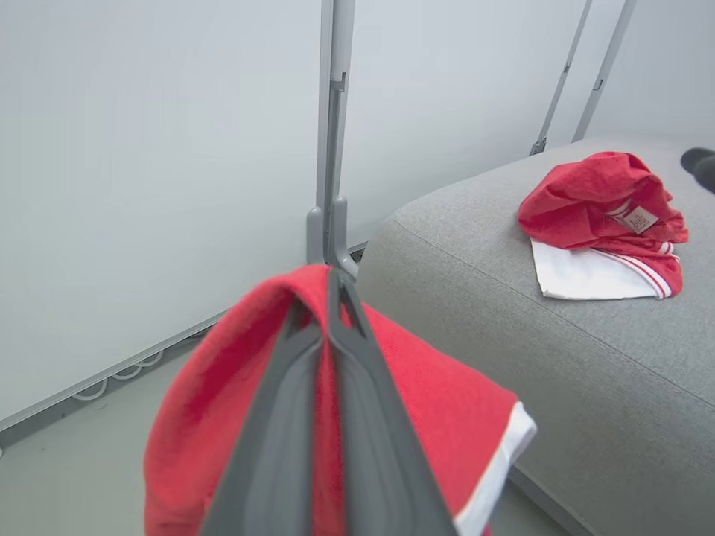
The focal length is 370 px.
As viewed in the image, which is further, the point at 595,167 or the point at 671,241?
the point at 671,241

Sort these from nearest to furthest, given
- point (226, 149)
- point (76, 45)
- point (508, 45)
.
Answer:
1. point (76, 45)
2. point (226, 149)
3. point (508, 45)

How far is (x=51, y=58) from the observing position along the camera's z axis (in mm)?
362

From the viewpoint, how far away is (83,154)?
16.79 inches

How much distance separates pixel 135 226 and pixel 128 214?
22 millimetres

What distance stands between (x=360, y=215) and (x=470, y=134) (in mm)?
458

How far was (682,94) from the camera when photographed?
1062 millimetres

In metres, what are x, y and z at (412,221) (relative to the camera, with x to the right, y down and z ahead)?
(0.082, -0.071, 0.560)

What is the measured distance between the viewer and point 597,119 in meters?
1.27

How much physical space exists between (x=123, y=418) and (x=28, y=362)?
0.607ft

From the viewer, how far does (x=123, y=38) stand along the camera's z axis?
1.316 feet

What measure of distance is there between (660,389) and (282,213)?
610mm

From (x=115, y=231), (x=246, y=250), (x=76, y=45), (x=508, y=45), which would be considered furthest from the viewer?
(x=508, y=45)

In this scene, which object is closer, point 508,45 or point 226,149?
point 226,149

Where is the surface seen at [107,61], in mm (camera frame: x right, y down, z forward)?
(-298, -248, 401)

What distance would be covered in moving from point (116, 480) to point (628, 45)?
66.63 inches

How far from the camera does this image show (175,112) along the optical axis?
484 millimetres

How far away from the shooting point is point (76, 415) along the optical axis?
603 millimetres

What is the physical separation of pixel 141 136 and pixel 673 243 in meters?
0.69

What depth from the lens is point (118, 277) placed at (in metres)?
0.54

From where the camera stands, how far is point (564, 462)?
0.42 meters

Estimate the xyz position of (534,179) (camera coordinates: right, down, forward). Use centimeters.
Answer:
(31.3, -15.9, 66.0)

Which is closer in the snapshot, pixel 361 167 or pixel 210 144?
pixel 210 144
